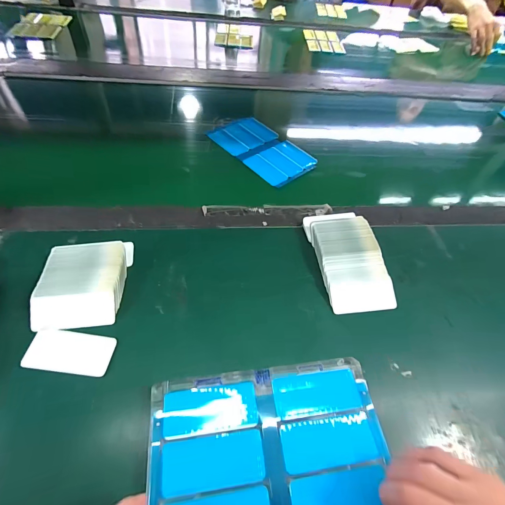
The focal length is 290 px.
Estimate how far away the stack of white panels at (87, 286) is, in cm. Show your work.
Endpoints: (31, 293), (123, 293)
True size ≈ 10.5 cm
Size in pixels = 123 - 31 = 92 px
Distance = focal length * true size / size in pixels = 290 * 10.5 / 92 = 33.1 cm
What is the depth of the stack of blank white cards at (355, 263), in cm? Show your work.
Endpoints: (333, 214), (367, 312)
True size ≈ 13.9 cm
Size in pixels = sqrt((367 - 333)^2 + (312 - 214)^2) = 104 px
Distance = focal length * true size / size in pixels = 290 * 13.9 / 104 = 38.8 cm
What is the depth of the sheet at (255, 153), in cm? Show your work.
Endpoints: (207, 134), (316, 165)
True size ≈ 21.6 cm
Size in pixels = sqrt((316 - 207)^2 + (165 - 134)^2) = 113 px
Distance = focal length * true size / size in pixels = 290 * 21.6 / 113 = 55.4 cm
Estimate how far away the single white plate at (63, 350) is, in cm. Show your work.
Endpoints: (28, 347), (111, 358)
True size ≈ 8.4 cm
Size in pixels = sqrt((111 - 28)^2 + (358 - 347)^2) = 84 px
Distance = focal length * true size / size in pixels = 290 * 8.4 / 84 = 29.0 cm
